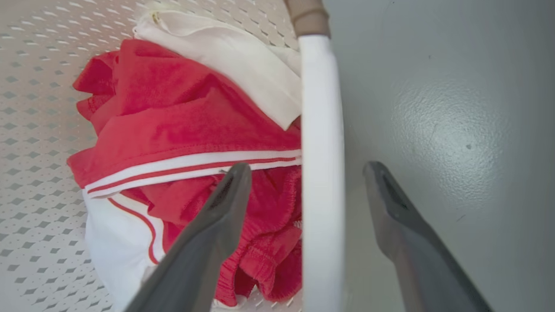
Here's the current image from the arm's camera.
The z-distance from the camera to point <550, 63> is 183 mm.
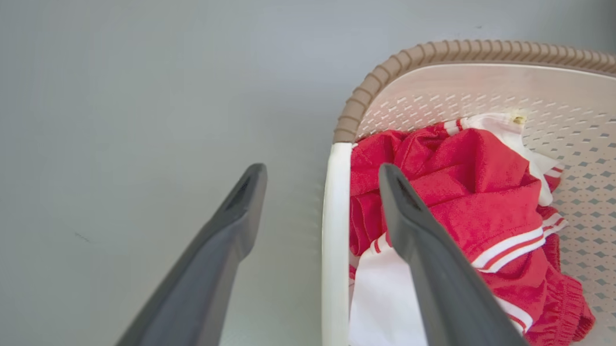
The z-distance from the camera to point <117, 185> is 267 mm.
